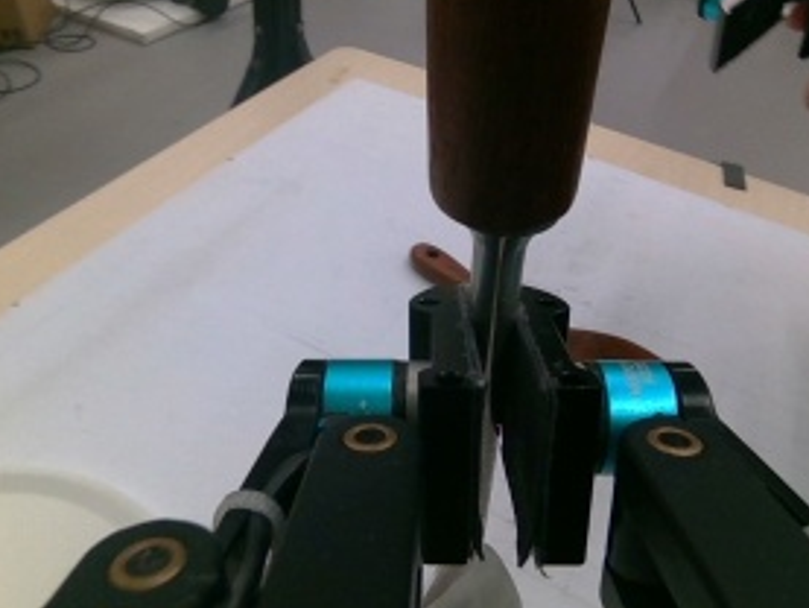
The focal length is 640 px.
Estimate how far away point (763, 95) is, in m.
2.283
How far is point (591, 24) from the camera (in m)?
0.074
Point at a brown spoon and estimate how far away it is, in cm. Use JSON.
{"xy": [591, 343], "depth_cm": 39.6}
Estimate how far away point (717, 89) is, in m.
2.280
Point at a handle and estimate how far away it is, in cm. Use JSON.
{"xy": [518, 7], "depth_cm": 7.1}
